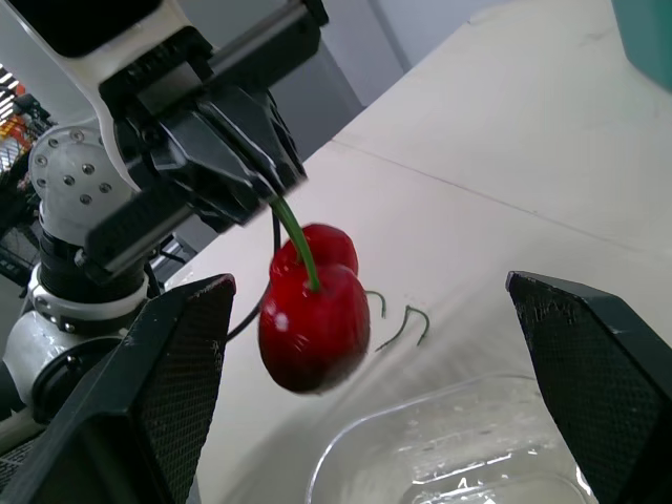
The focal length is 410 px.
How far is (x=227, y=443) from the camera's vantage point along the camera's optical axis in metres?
0.365

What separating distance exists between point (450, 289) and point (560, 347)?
10.55 inches

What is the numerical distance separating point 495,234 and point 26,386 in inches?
14.04

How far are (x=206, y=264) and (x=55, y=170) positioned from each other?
46.9 centimetres

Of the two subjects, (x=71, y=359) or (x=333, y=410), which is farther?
(x=333, y=410)

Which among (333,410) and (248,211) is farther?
(333,410)

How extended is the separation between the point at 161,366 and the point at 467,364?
26.4cm

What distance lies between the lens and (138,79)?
119 mm

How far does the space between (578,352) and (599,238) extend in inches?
10.62

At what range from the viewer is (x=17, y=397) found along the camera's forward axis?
0.250 m

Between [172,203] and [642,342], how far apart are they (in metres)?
0.126

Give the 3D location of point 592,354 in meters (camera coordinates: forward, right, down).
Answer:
(0.070, 0.044, 0.018)

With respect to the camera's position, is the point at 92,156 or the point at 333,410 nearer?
the point at 92,156

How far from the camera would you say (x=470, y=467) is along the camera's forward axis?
9.60 inches

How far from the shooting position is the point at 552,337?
83mm

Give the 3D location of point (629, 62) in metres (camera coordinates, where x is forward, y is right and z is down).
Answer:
(0.415, 0.301, -0.196)

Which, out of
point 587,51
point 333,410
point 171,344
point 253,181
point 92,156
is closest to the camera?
point 171,344

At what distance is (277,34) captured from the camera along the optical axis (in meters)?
0.126

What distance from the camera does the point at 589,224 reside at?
310 mm

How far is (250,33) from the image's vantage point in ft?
0.422

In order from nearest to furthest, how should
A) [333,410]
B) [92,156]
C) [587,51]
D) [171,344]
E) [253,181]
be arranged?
[171,344] < [253,181] < [92,156] < [333,410] < [587,51]

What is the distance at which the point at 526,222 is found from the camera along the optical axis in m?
0.347

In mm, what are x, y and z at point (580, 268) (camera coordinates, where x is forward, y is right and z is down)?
(290, 174, 11)
